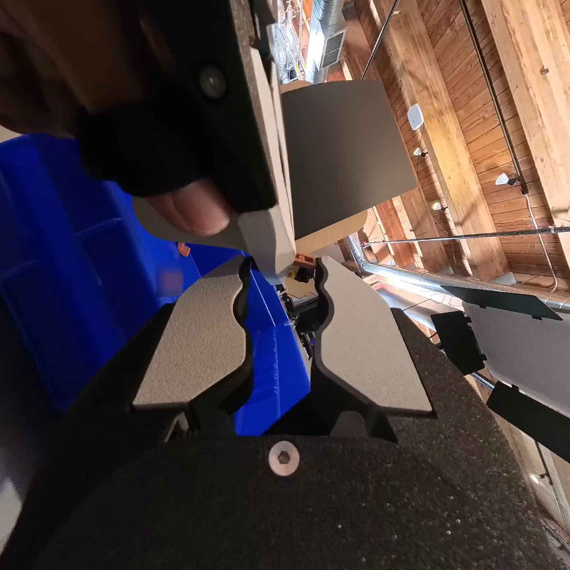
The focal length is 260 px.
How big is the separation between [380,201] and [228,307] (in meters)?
0.604

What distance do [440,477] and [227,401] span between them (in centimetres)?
4.9

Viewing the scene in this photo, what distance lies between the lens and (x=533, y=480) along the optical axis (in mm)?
4682

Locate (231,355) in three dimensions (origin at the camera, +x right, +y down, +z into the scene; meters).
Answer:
(-0.015, 0.020, 0.075)

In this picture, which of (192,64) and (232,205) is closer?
(192,64)

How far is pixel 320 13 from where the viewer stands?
332.9cm

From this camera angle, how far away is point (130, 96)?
59 mm

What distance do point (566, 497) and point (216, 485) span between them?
6.150 m

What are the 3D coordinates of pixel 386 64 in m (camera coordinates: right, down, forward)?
(1.502, -3.252, 3.766)

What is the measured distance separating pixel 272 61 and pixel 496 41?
2969 millimetres

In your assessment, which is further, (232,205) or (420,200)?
(420,200)

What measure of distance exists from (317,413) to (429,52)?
4.261 meters

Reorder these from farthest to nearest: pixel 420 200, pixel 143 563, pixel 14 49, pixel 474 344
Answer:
1. pixel 420 200
2. pixel 474 344
3. pixel 14 49
4. pixel 143 563

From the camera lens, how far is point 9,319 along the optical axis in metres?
0.160

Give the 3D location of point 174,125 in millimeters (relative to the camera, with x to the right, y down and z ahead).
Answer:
(-28, -40, 65)

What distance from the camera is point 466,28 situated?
2.469 metres

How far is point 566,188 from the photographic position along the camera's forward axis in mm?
1967

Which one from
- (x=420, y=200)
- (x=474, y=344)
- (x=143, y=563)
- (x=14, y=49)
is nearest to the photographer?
(x=143, y=563)

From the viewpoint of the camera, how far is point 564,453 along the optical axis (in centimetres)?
47.1

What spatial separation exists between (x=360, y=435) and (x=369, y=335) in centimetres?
3.2

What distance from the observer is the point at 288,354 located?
272 mm

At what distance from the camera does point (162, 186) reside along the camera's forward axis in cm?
7.3
